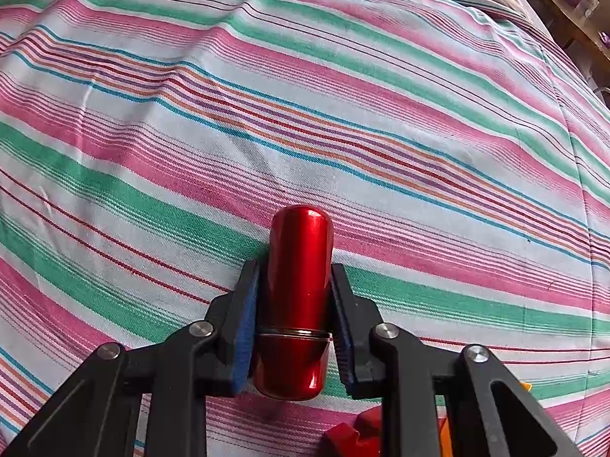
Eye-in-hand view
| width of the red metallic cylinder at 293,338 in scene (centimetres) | 2.3 |
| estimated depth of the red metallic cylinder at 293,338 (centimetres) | 9.1 |
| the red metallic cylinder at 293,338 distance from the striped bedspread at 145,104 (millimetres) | 131 |
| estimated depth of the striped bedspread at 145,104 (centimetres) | 14.2 |
